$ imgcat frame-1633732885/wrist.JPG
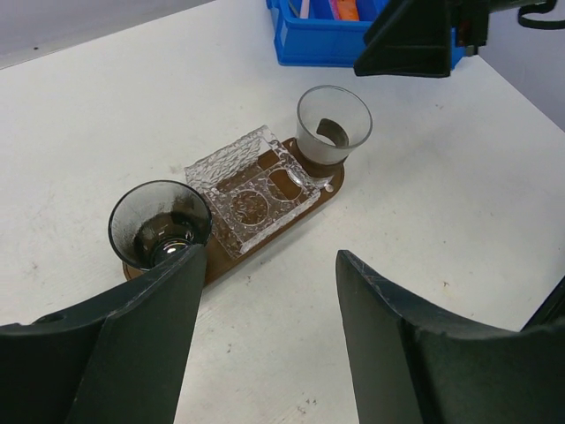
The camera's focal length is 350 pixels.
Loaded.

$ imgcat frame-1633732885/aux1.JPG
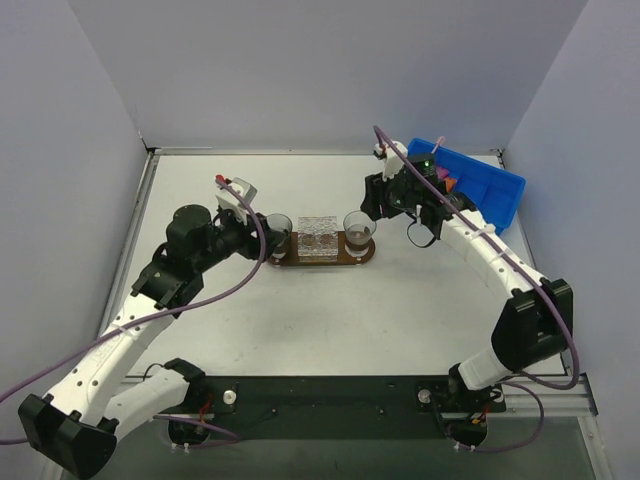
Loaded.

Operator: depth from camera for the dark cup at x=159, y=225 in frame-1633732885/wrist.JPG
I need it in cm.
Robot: 33.6 cm
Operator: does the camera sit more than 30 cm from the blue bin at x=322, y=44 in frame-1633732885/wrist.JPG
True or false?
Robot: True
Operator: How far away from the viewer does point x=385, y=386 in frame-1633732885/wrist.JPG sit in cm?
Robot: 7.8 cm
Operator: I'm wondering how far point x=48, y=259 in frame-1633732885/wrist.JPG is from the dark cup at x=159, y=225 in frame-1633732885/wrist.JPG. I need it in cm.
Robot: 15.4 cm
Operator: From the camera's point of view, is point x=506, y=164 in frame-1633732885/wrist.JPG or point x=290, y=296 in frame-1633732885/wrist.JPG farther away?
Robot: Point x=506, y=164 in frame-1633732885/wrist.JPG
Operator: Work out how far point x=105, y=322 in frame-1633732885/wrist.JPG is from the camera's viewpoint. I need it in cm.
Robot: 7.1 cm
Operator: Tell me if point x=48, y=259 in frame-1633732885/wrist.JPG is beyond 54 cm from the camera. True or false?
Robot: False
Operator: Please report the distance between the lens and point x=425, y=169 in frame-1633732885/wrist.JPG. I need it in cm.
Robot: 53.3 cm
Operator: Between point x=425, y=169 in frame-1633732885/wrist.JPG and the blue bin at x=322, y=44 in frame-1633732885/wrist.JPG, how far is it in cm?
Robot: 25.1 cm
